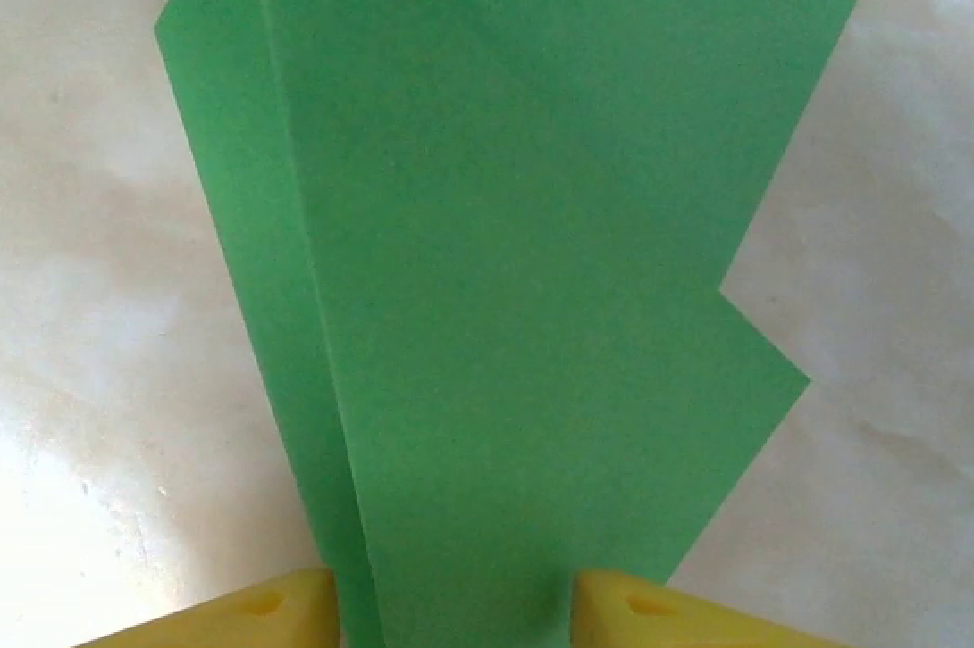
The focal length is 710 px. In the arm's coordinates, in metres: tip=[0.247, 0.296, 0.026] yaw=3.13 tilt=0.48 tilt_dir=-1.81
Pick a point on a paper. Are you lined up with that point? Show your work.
Paper: pixel (485, 170)
Where the gripper would land: (454, 595)
Error right in the image ≈ 0.003 m
Error up in the image ≈ 0.056 m
Image right, in the arm's axes = (cos(yaw), sin(yaw)) = (cos(3.13), sin(3.13)) = (-1.000, 0.012)
Image up, in the arm's axes = (-sin(yaw), cos(yaw)) = (-0.012, -1.000)
Move = error right * image right + error up * image up = 0.003 * (-1.000, 0.012) + 0.056 * (-0.012, -1.000) = (-0.004, -0.056) m
Target = tip + move = (0.247, 0.296) + (-0.004, -0.056) = (0.243, 0.240) m
Distance to move = sqrt((-0.004)^2 + (-0.056)^2) = 0.056 m
Lined up (within 0.02 m)? 0.056 >= 0.02, so no
